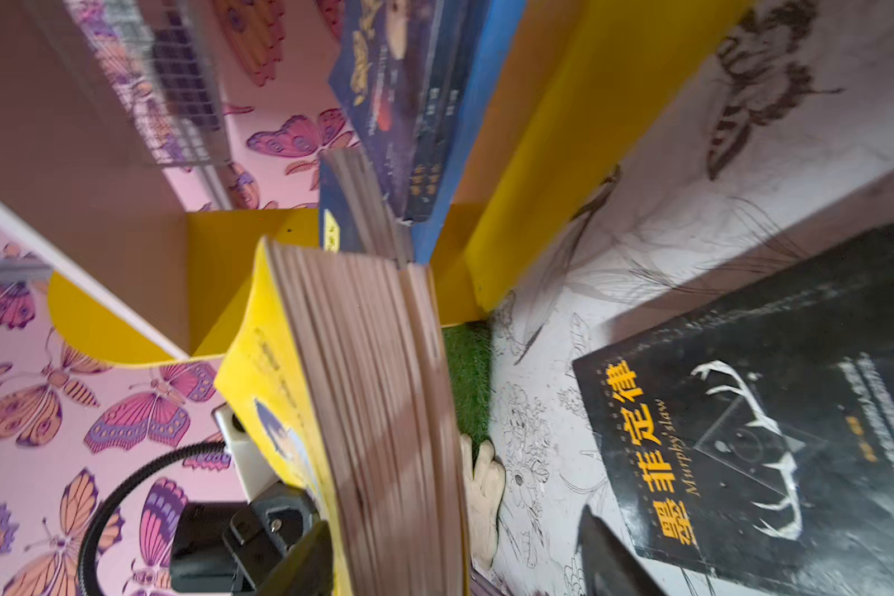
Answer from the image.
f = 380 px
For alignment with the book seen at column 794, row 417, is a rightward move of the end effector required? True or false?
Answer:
true
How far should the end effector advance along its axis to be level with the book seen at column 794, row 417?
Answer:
It's 76 millimetres.
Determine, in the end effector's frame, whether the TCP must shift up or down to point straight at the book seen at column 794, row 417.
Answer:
You'd move down.
